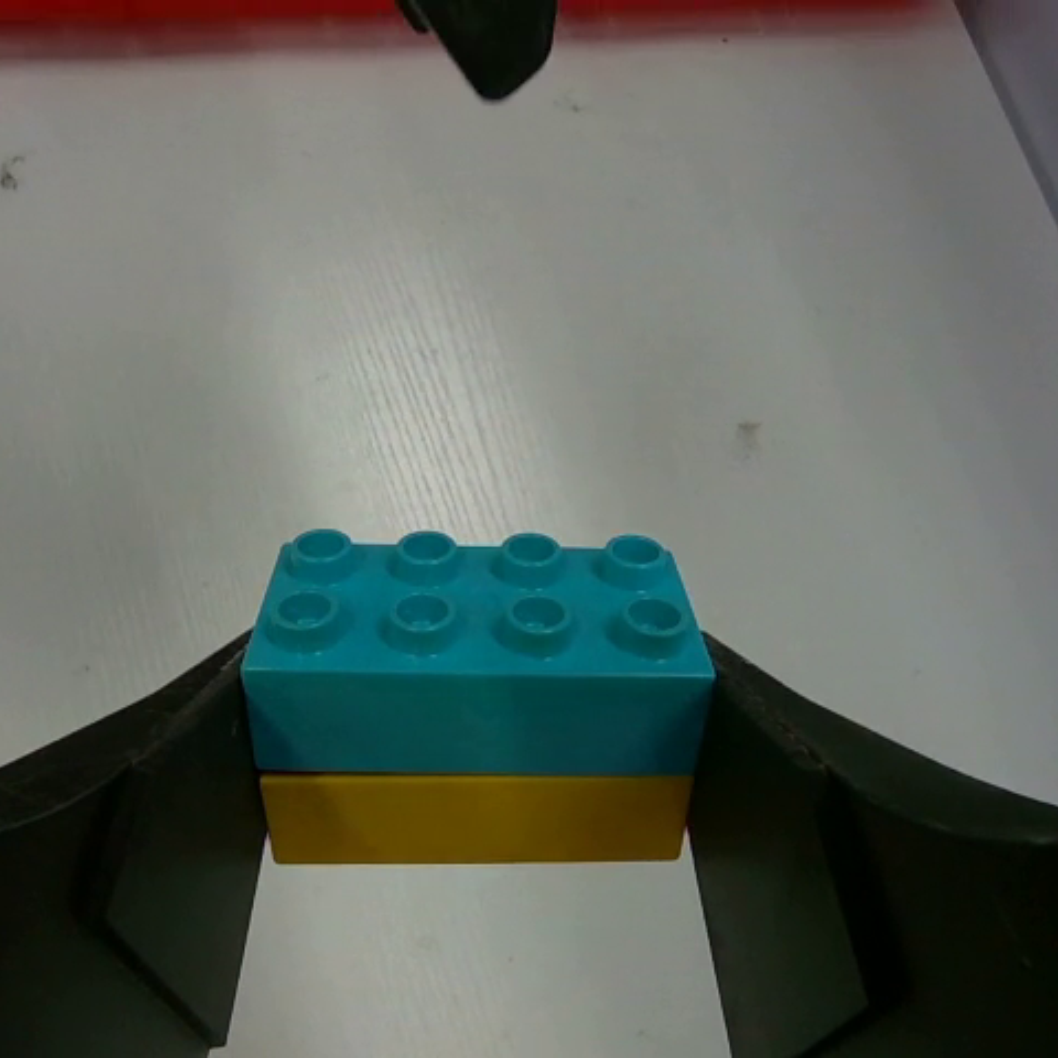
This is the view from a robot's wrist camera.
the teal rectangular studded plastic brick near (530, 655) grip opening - 3 cm.
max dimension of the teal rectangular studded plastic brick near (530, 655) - 6 cm.
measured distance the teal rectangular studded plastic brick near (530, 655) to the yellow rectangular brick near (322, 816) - 4 cm.
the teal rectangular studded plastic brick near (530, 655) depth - 12 cm.
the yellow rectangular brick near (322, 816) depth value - 13 cm.
